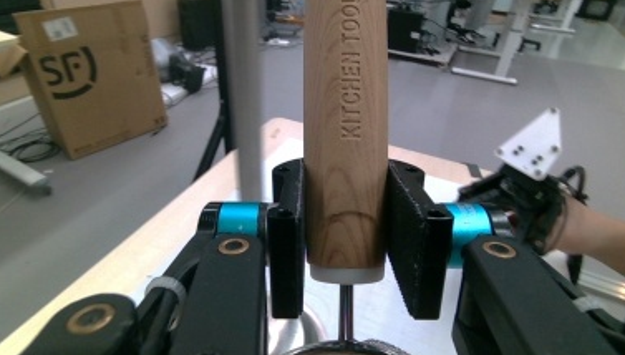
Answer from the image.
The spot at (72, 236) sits 1.3 m from the camera.
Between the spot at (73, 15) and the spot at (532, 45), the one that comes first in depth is the spot at (73, 15).
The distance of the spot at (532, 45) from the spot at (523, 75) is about 1.0 m.
